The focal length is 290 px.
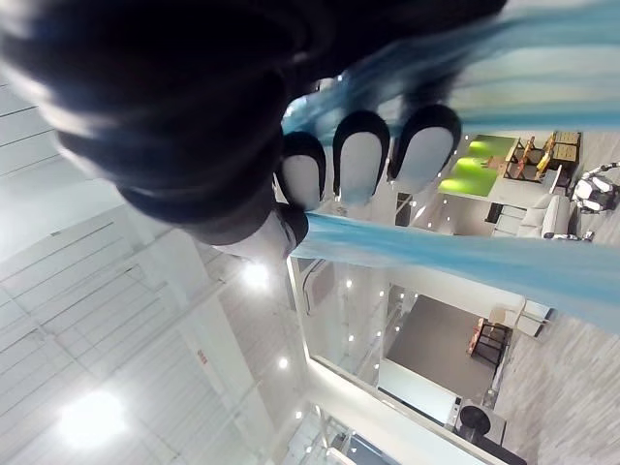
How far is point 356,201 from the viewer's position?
0.12 meters

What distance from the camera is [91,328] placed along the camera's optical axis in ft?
6.78

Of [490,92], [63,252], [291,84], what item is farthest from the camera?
[63,252]

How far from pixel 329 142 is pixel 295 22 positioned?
0.05m

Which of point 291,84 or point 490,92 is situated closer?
point 291,84

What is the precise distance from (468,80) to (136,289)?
8.241ft

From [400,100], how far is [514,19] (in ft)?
0.10

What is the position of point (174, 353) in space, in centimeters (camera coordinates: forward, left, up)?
(256.6, 110.7, -96.8)

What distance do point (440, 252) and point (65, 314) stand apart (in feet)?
8.16

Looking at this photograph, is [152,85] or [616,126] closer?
[152,85]

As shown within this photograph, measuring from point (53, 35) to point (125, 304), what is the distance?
254.2cm

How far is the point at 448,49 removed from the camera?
70mm

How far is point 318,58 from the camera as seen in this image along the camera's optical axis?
0.207 feet

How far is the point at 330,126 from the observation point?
0.10 m

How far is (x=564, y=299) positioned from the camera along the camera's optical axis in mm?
61

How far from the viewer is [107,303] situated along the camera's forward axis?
82.33 inches

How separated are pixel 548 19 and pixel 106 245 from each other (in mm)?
2380

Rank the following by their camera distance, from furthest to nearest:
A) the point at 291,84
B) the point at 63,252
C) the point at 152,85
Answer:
the point at 63,252 > the point at 291,84 > the point at 152,85

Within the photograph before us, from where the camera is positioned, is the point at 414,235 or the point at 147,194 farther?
the point at 414,235

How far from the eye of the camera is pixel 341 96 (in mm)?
88

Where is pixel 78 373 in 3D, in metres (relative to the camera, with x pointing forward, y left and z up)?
(2.079, 1.583, -0.934)

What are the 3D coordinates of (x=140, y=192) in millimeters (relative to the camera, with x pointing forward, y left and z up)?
(61, 33, 10)

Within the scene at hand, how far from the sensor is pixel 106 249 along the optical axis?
2004mm
